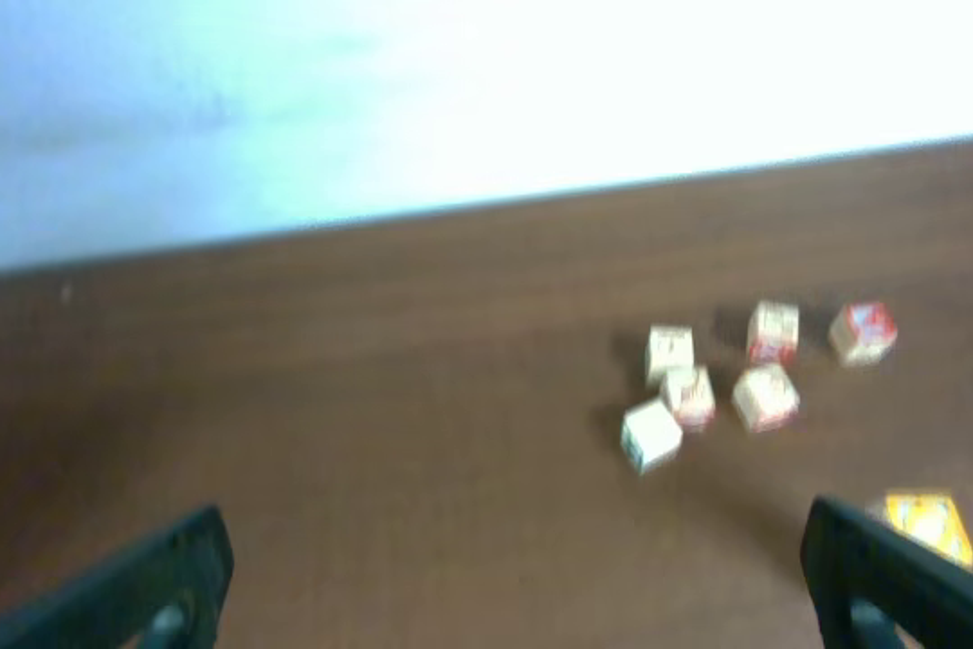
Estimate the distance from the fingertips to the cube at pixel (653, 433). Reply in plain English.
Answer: The distance from the fingertips to the cube at pixel (653, 433) is 30.9cm.
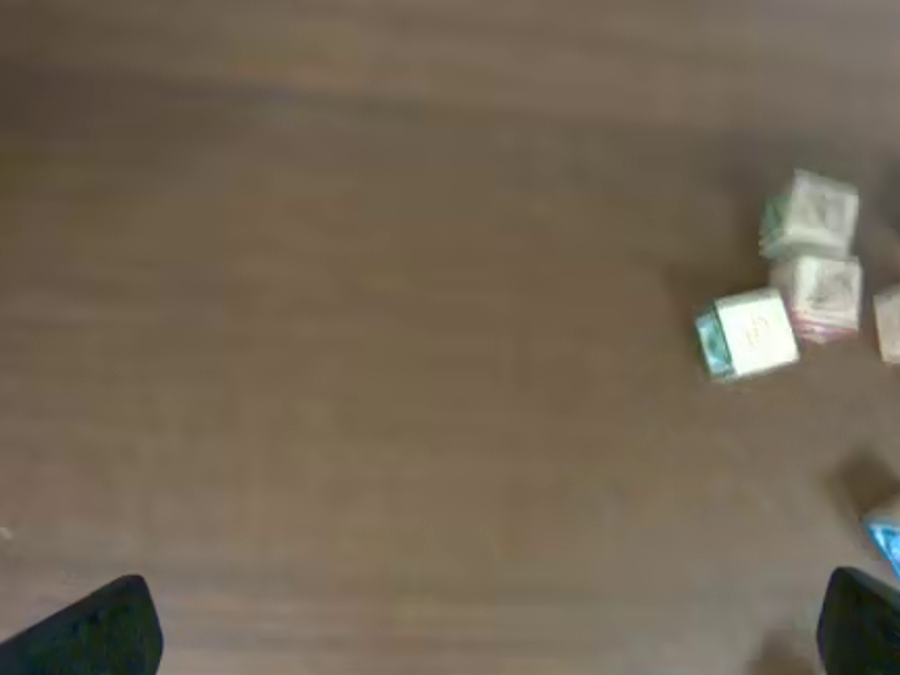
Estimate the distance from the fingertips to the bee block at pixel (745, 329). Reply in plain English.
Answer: The distance from the fingertips to the bee block at pixel (745, 329) is 23.6cm.
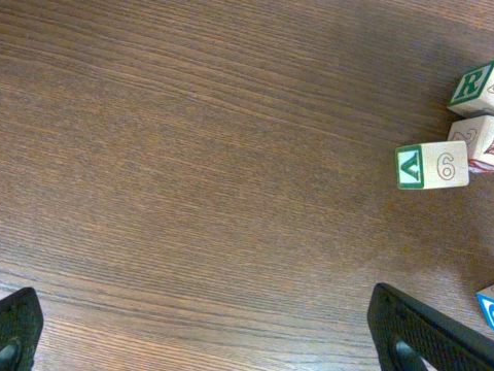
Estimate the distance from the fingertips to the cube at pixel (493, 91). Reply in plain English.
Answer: The distance from the fingertips to the cube at pixel (493, 91) is 24.6cm.
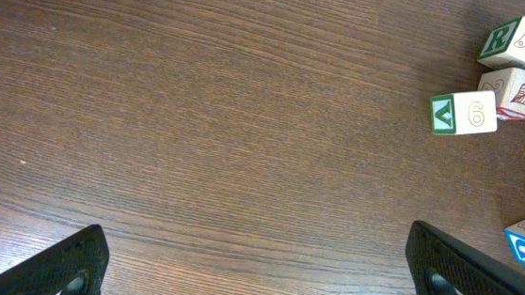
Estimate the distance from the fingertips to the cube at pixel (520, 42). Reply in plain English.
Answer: The distance from the fingertips to the cube at pixel (520, 42) is 24.8cm.
